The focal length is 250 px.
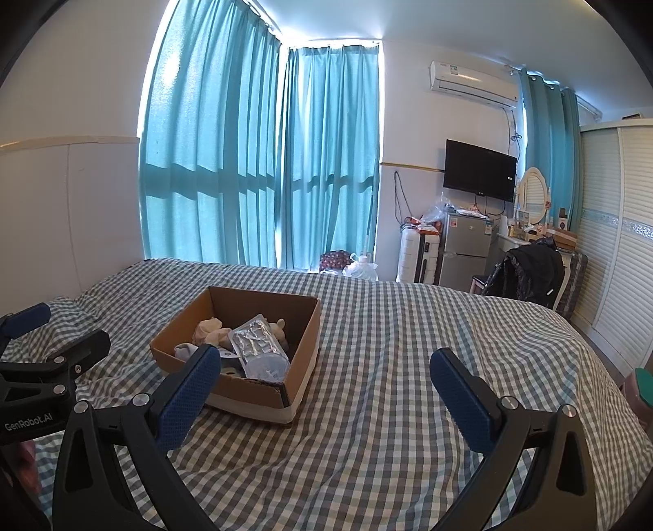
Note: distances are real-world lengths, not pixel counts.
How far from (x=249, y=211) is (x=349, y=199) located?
0.984 m

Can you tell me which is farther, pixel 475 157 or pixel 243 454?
pixel 475 157

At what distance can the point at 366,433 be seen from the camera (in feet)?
0.880

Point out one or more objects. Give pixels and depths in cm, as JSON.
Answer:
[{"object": "whole bed", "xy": [387, 408], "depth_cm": 31.1}, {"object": "blister pack", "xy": [255, 340], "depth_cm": 37.3}]

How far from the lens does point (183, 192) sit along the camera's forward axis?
108.5cm

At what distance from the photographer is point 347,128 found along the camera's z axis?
205.4cm

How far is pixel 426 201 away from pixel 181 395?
226.9 cm

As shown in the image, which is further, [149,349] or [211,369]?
[149,349]

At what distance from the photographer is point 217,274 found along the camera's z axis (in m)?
0.724

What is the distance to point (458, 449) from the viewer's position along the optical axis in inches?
8.81

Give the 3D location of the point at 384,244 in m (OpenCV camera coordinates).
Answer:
(0.533, -0.273, 2.237)

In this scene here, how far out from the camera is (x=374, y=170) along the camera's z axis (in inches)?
84.28

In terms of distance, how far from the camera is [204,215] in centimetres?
126.5

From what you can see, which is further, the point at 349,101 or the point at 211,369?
the point at 349,101

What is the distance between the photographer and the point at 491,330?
0.480 m

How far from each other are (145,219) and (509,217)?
8.761ft

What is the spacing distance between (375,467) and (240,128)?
179.2 centimetres

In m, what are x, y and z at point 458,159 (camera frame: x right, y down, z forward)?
(1.126, -0.972, 1.775)
